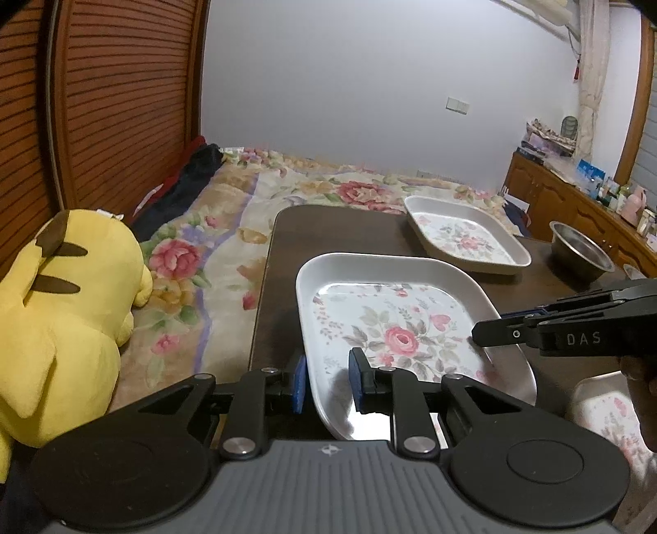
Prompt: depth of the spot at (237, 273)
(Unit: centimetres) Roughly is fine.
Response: 61

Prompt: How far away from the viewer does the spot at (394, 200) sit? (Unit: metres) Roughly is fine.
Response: 1.11

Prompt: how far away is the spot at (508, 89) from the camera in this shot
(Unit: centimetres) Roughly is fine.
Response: 158

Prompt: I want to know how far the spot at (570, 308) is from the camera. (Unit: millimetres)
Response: 171

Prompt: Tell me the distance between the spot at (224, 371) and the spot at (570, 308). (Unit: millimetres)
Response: 447

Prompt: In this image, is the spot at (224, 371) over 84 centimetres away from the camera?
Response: No

